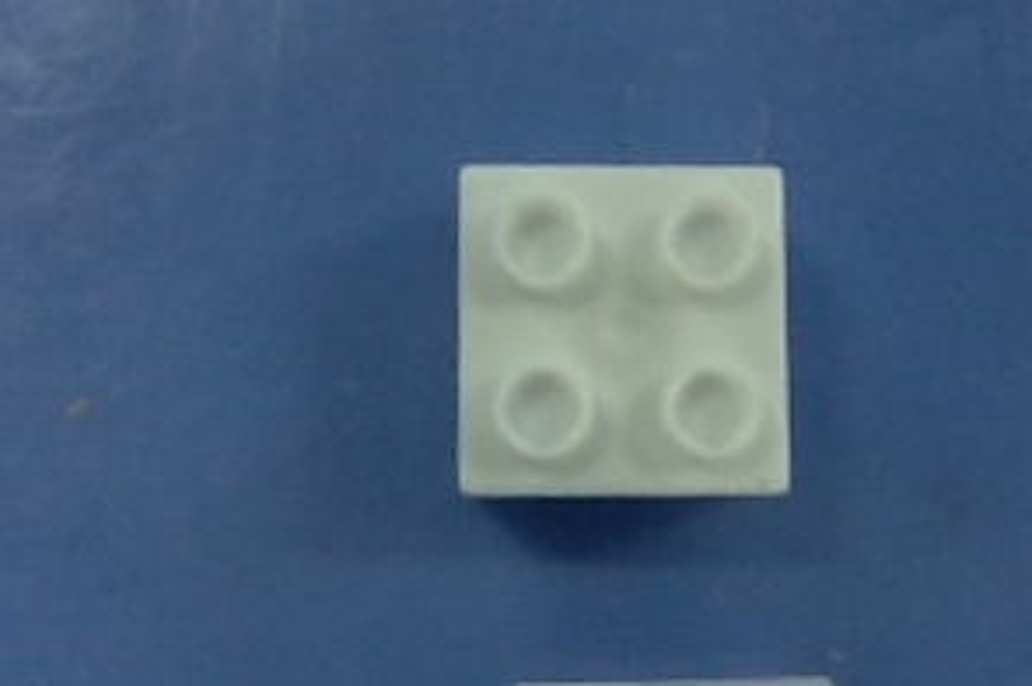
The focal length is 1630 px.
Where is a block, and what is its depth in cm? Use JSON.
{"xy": [620, 323], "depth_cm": 15.6}
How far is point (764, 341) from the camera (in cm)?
15.6
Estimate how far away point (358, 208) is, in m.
0.176
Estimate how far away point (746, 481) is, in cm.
15.6
